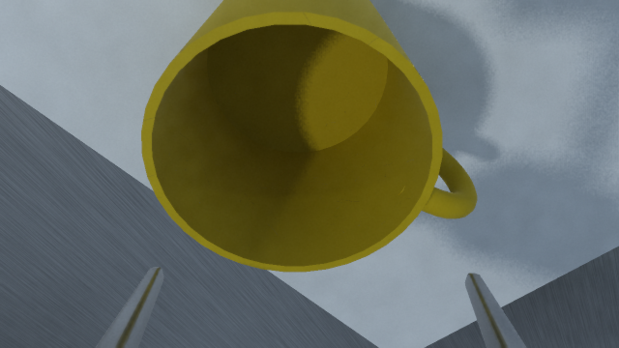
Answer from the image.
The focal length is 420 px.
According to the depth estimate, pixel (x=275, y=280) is 28 cm from the camera.
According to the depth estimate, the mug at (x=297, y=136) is 21 cm from the camera.
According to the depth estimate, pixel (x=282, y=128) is 21 cm from the camera.
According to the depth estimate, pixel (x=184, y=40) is 19 cm from the camera.
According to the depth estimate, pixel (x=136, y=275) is 27 cm from the camera.
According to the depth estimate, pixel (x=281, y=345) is 32 cm from the camera.
